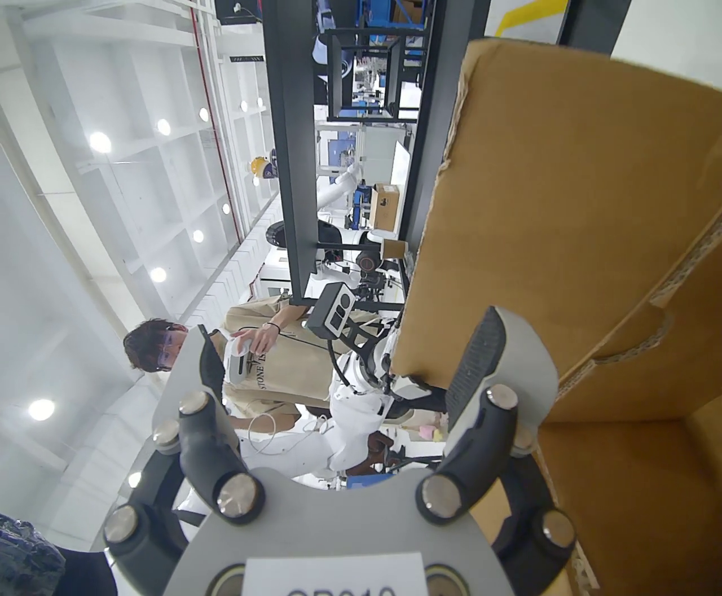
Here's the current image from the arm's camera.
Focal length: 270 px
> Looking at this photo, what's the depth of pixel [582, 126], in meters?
Close to 0.120 m.
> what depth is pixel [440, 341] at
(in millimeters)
Somewhere near 216 mm.
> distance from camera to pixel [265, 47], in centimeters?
About 44.1 cm from the camera.
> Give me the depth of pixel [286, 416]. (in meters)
The camera is 0.885 m from pixel [286, 416].
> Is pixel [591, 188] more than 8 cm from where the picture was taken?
Yes.
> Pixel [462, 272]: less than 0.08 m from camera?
No.
